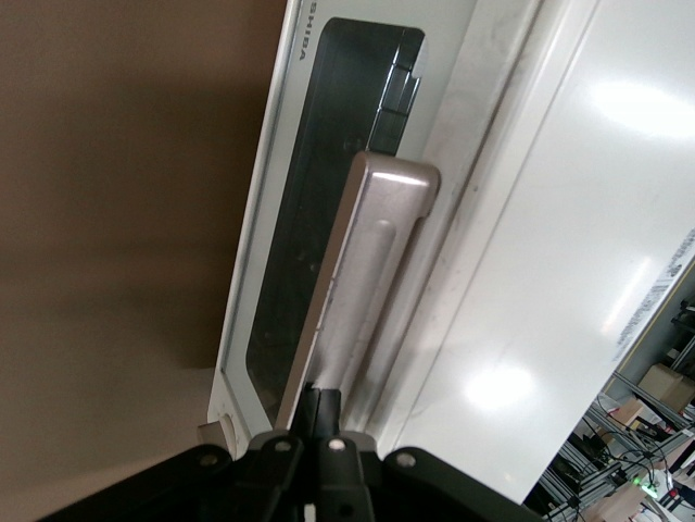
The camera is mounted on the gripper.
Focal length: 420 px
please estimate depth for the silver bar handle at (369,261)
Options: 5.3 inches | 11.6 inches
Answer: 5.3 inches
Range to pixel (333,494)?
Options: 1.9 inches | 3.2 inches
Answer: 3.2 inches
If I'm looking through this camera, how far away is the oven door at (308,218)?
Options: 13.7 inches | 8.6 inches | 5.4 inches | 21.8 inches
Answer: 8.6 inches
